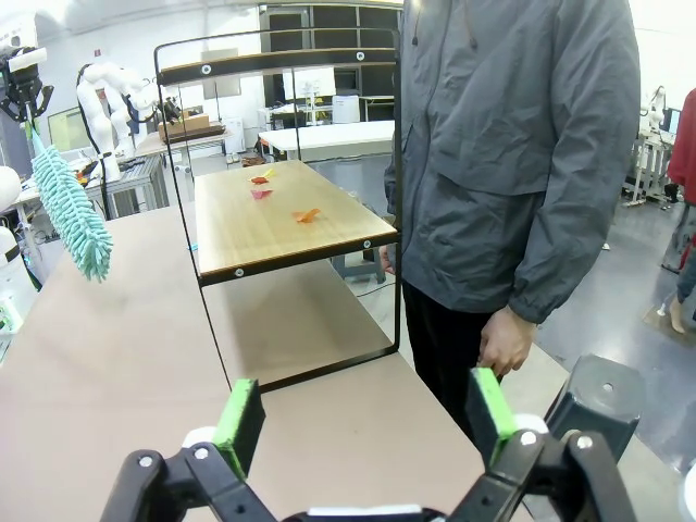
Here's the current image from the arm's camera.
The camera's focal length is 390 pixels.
The spot at pixel <337, 20> lies at roughly 6083 mm from the camera.
The segment joining the spot at pixel <107, 191> and the spot at pixel <561, 218> has a length of 2334 mm.
Of the two, the spot at pixel <107, 191> and the spot at pixel <561, 218>, the farther is the spot at pixel <107, 191>.
Out of the spot at pixel <239, 199> and the spot at pixel <626, 24>, the one further from the camera is the spot at pixel <239, 199>.
In camera coordinates, the spot at pixel <536, 96> has a depth of 416 mm.
Relative to the camera, the spot at pixel <273, 372> sits at a depth of 456 mm.
